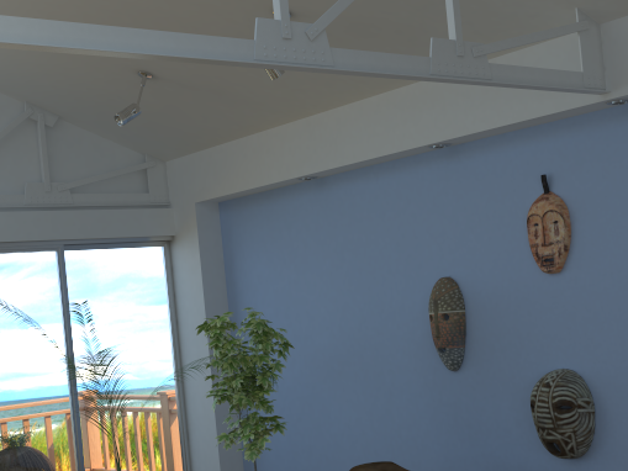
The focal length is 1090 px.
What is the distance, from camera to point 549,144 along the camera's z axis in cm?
559

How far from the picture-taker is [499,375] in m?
5.90

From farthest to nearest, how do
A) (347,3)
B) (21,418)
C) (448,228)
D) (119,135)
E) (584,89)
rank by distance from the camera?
(119,135)
(21,418)
(448,228)
(584,89)
(347,3)

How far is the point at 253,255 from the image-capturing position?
769cm

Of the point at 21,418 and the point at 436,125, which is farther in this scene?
the point at 21,418

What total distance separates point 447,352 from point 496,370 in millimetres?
318

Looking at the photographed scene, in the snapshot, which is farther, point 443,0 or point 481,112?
point 481,112

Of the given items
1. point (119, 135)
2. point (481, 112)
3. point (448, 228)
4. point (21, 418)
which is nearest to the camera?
point (481, 112)

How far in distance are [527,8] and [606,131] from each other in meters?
0.73

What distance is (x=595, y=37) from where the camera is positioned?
5.06m

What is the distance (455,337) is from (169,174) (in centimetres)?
296

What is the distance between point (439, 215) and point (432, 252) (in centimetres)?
22

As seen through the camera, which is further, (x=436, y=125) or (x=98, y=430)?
(x=98, y=430)

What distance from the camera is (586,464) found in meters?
5.45

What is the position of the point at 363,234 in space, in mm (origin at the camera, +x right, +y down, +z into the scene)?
(305, -2, 6755)

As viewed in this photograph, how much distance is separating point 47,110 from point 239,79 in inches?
71.4

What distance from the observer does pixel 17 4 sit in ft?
20.2

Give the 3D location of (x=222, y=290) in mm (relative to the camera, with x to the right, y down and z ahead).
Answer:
(-662, 400, 7950)

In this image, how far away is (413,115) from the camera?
608 cm

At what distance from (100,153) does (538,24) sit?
3780mm

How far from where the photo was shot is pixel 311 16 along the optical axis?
5592mm

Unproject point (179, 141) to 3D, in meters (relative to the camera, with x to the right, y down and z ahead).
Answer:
(-0.93, -0.65, 7.70)

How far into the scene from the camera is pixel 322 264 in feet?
23.2
